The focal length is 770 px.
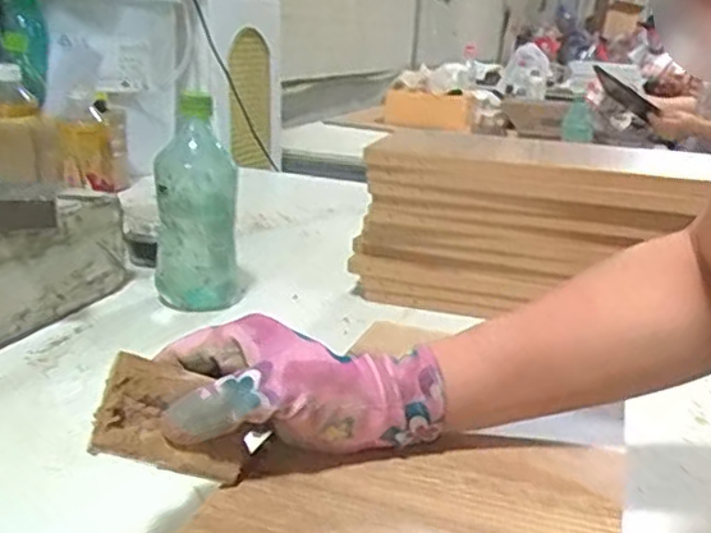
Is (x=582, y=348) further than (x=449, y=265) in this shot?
No

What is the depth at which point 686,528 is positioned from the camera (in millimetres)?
453

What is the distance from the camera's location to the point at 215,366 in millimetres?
379

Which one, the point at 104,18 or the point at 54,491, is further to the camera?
the point at 104,18

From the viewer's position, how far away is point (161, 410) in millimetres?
356

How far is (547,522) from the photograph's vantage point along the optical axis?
354mm

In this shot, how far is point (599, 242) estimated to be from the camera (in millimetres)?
744

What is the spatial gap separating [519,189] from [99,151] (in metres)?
0.60

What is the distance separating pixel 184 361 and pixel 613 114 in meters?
2.34

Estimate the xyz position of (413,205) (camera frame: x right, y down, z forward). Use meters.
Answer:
(0.060, -0.061, 0.781)

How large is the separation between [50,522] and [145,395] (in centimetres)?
13.7

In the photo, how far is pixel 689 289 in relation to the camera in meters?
0.39

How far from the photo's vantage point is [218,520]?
34.0 centimetres

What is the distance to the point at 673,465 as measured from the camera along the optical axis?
0.52 meters

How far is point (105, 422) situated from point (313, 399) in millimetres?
95

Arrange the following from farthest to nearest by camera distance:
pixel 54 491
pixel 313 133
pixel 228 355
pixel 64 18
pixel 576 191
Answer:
pixel 313 133 → pixel 64 18 → pixel 576 191 → pixel 54 491 → pixel 228 355

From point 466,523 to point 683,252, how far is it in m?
0.18

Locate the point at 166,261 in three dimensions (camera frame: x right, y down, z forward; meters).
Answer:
(-0.186, -0.004, 0.765)

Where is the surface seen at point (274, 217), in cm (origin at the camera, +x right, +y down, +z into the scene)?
(-12.4, -7.3, 119.1)

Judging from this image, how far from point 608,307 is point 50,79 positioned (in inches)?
43.16

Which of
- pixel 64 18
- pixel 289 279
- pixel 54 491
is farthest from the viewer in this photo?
pixel 64 18

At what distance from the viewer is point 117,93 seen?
1377mm

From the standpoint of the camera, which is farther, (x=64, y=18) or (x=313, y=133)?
(x=313, y=133)
